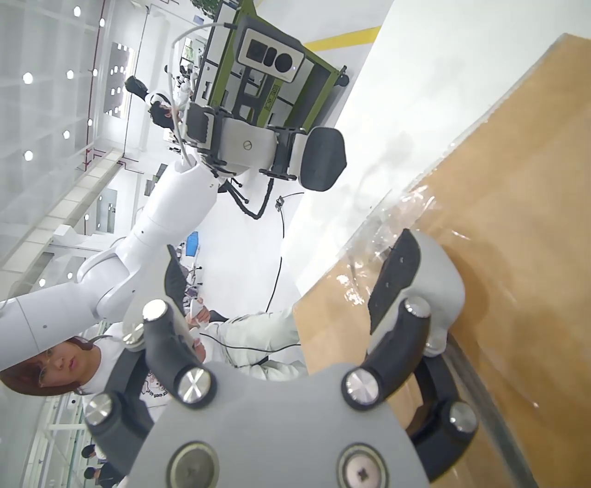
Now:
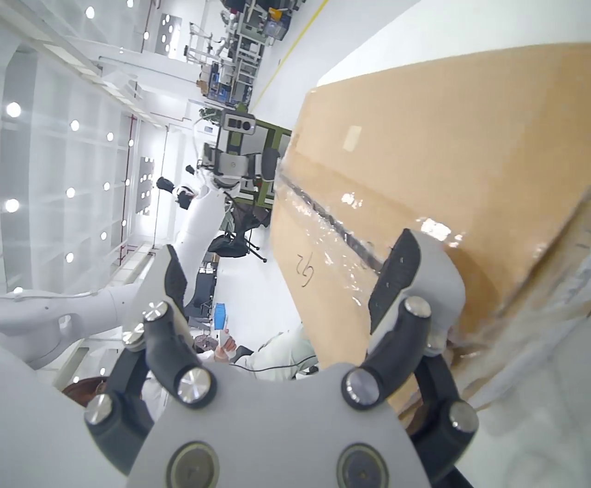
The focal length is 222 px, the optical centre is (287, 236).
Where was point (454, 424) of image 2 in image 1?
on the gripper
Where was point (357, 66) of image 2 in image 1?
out of view
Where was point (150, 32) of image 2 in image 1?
out of view
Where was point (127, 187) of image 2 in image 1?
[94, 78]
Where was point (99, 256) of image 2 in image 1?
[61, 158]
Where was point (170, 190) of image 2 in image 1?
[142, 96]
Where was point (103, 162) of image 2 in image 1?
[67, 43]
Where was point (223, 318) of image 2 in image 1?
[195, 246]
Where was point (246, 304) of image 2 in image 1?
[222, 240]
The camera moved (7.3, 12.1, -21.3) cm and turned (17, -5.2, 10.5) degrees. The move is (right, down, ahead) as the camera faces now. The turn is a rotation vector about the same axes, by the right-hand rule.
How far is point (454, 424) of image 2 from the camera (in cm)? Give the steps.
Match in image 1: it moves with the camera, so can't triangulate
Estimated depth: about 5.3 cm
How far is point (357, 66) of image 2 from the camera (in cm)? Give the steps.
Match in image 1: out of view, so can't triangulate
Estimated depth: about 45.8 cm
